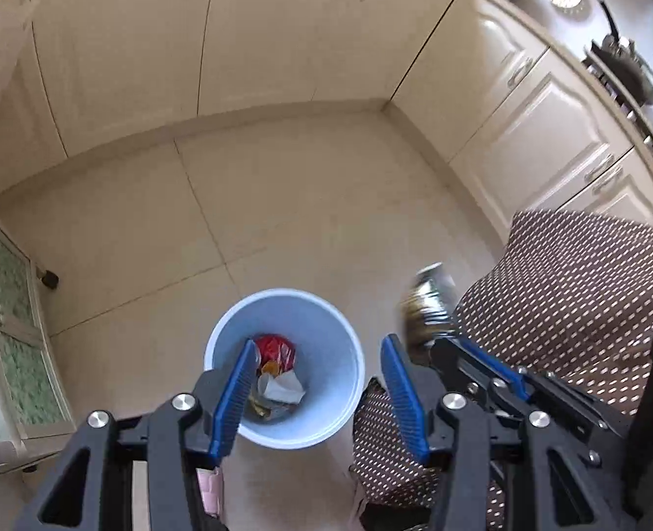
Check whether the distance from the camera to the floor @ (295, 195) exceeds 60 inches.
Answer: nope
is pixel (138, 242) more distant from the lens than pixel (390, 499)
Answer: yep
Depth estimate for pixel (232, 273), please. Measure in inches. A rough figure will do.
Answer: 28 inches
